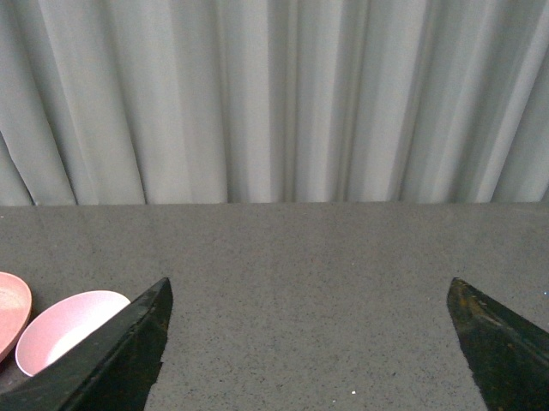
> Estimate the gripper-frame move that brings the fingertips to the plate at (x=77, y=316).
Left: 0.257 m / down: 0.261 m / forward: 0.225 m.
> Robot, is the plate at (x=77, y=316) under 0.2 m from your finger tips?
No.
